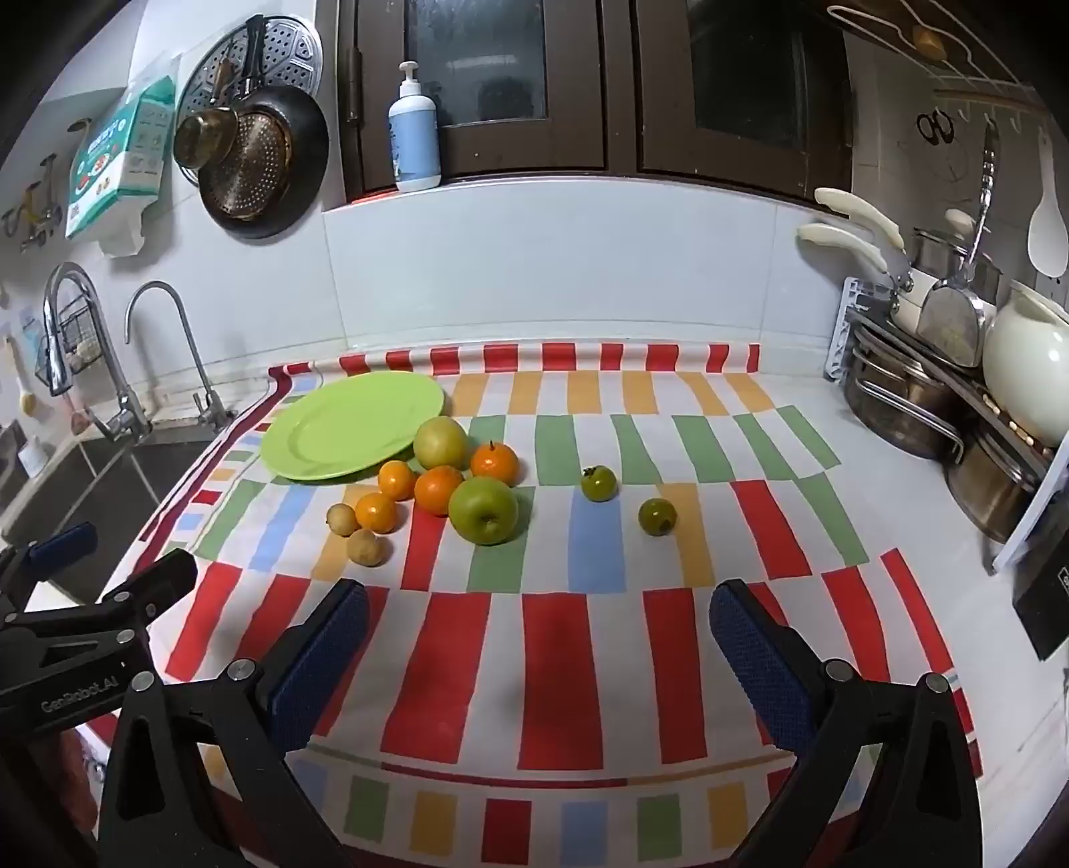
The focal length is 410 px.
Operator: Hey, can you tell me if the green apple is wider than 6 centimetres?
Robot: No
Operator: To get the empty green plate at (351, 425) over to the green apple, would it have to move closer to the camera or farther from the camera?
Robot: closer
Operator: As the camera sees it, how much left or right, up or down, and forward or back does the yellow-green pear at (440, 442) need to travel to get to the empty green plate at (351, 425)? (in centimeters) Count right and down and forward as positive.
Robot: [-13.1, -2.4, 9.3]
